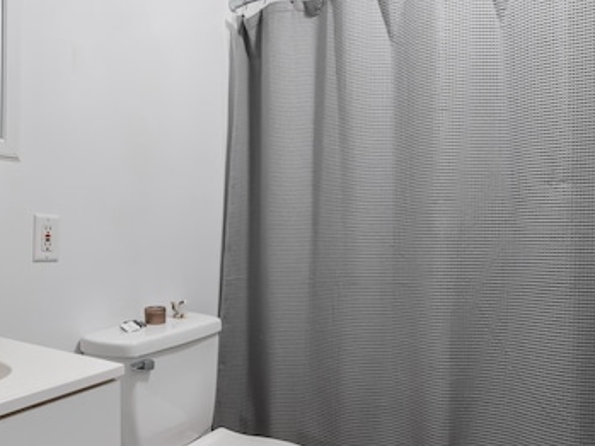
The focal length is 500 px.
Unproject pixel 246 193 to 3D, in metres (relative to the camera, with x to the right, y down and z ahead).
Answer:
(-0.20, -0.11, 1.85)

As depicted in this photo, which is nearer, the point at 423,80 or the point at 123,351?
the point at 123,351

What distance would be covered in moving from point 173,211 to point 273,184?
385 millimetres

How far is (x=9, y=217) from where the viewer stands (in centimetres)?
108

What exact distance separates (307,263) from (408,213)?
0.37 metres

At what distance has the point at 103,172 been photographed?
4.36ft

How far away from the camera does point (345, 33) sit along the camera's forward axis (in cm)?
170

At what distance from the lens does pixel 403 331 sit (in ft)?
5.31

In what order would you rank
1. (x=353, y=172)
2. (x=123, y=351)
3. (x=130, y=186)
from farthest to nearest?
(x=353, y=172) → (x=130, y=186) → (x=123, y=351)

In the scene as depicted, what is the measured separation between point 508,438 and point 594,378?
0.27 meters

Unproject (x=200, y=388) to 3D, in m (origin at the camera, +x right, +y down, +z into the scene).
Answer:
(-0.29, 0.49, 1.45)

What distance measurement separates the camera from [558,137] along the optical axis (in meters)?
1.43

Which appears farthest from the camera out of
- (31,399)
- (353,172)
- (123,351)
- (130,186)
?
(353,172)

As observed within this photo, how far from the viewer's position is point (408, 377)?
1609mm

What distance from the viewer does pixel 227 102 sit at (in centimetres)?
189

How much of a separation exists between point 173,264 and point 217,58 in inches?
31.0

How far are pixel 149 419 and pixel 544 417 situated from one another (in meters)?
1.03

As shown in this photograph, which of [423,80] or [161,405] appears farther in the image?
[423,80]

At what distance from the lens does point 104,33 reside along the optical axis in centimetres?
133

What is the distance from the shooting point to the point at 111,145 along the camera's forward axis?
1.35 m

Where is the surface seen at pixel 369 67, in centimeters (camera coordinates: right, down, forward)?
(22, -51, 167)

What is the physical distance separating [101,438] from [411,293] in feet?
3.48

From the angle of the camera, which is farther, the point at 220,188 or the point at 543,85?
the point at 220,188
